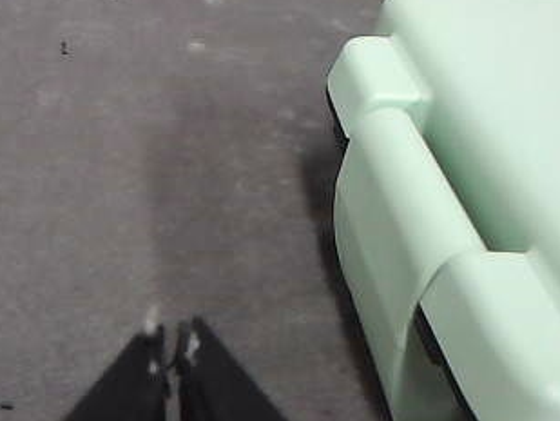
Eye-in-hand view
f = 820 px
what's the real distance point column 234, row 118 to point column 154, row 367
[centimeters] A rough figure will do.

Approximately 31cm.

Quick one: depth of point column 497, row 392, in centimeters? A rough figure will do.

Approximately 19cm.

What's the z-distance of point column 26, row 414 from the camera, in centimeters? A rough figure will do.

Approximately 25cm.

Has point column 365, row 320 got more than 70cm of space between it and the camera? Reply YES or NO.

NO.

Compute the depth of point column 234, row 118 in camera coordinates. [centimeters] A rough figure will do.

Approximately 41cm.

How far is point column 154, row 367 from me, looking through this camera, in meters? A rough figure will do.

Approximately 0.10m.

